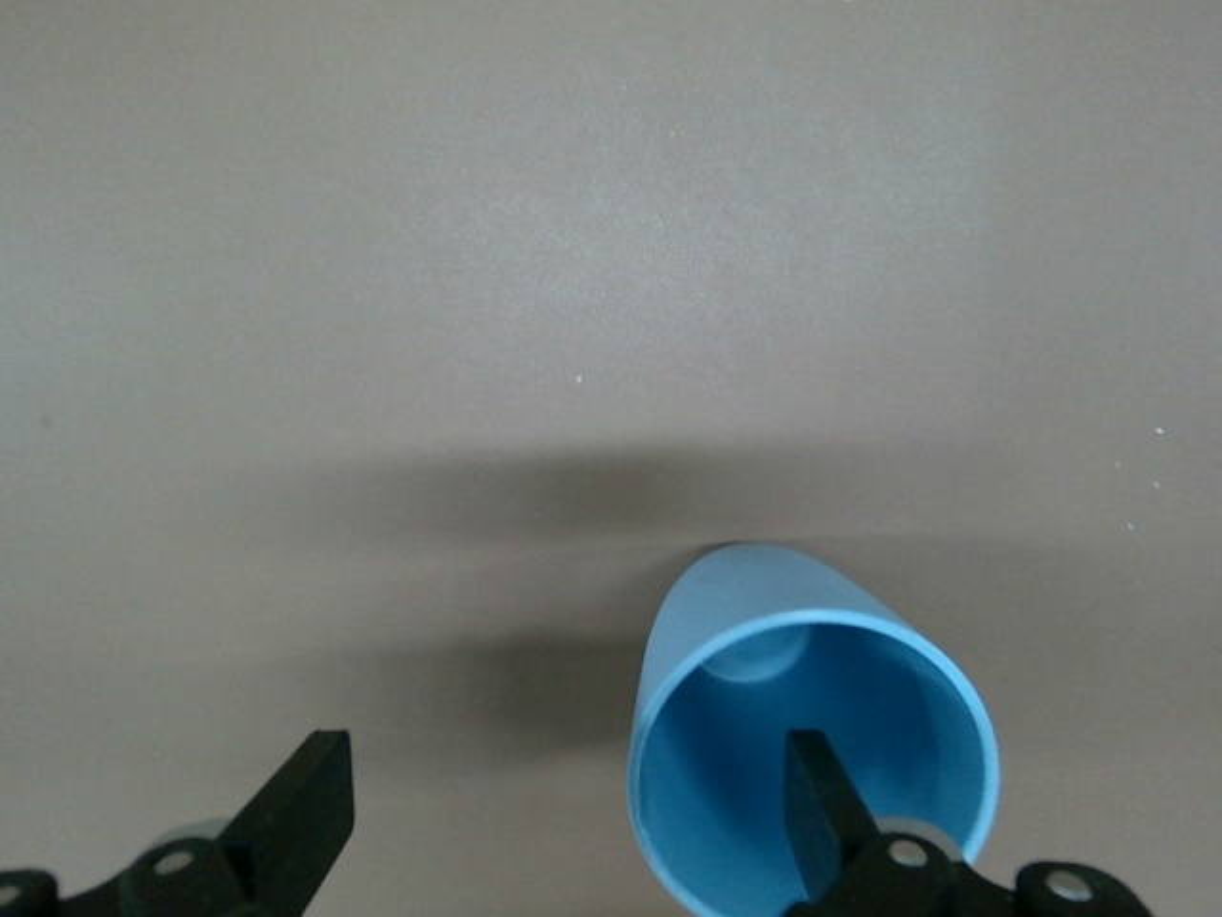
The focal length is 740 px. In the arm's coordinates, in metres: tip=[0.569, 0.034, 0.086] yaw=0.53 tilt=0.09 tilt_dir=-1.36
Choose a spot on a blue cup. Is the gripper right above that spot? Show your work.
Blue cup: at (766, 648)
Going straight down, the gripper lands at: (595, 597)
Gap right in the image ≈ 0.060 m
Gap up in the image ≈ -0.020 m
Image right, in the arm's axes = (cos(yaw), sin(yaw)) = (cos(0.53), sin(0.53)) = (0.863, 0.506)
Image up, in the arm's axes = (-sin(yaw), cos(yaw)) = (-0.506, 0.863)
Move = gap right × image right + gap up × image up = 0.060 × (0.863, 0.506) + (-0.020) × (-0.506, 0.863) = (0.062, 0.013) m
New position = tip + move = (0.569, 0.034) + (0.062, 0.013) = (0.631, 0.047) m
Distance to move = √(0.062² + 0.013²) = 0.063 m
Lined up (within 0.02 m)? 0.063 ≥ 0.02, so no
